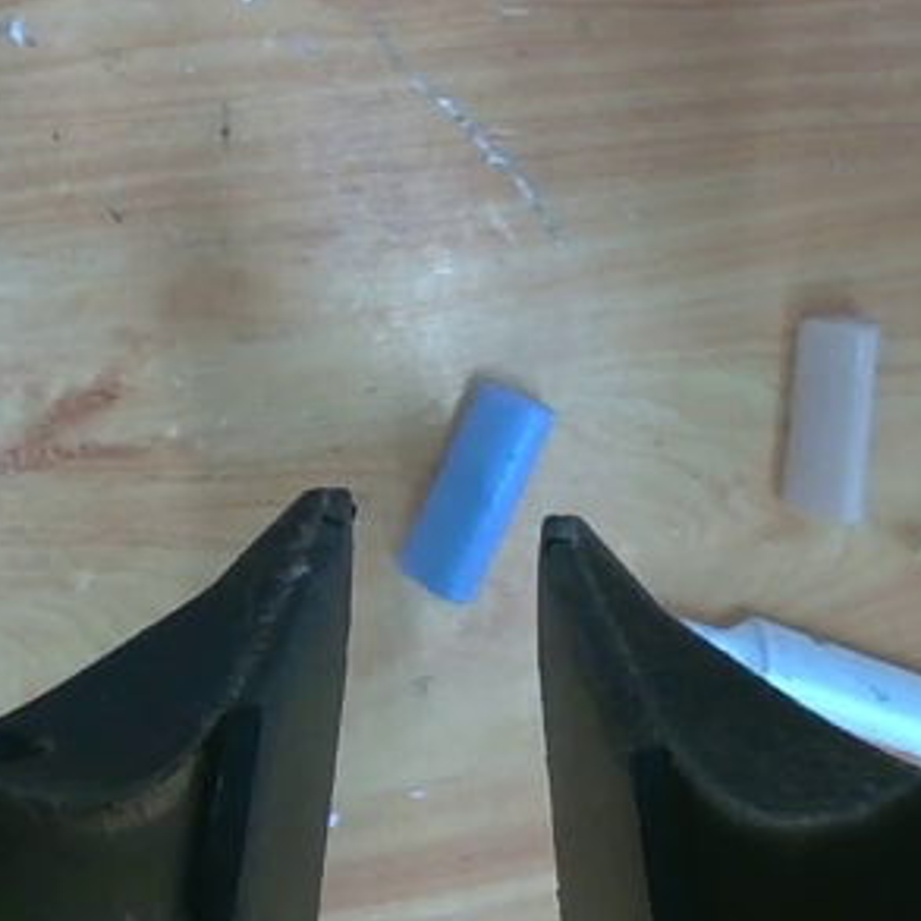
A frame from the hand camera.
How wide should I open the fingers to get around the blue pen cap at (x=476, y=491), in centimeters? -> Around 1.2 cm
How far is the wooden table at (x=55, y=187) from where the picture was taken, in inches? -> Around 6.3 in
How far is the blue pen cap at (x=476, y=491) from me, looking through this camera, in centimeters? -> Around 17.2 cm
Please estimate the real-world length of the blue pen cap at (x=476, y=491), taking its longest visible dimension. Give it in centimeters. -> Around 3.1 cm
